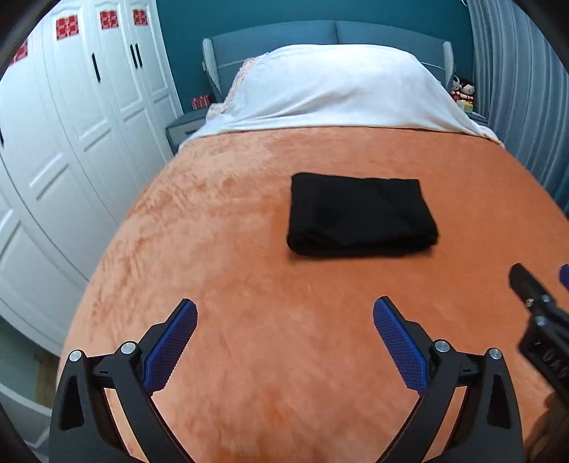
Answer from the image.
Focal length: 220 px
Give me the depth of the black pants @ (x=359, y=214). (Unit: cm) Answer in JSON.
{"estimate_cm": 37.7}
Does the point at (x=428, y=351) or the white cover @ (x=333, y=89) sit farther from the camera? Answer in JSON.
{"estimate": "white cover @ (x=333, y=89)"}
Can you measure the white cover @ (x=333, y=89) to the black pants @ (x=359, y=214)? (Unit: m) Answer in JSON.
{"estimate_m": 0.709}
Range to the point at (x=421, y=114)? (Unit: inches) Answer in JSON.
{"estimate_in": 29.1}
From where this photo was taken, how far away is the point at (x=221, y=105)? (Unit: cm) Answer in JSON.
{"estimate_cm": 114.7}
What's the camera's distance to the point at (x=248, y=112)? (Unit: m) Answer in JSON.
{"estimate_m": 0.941}
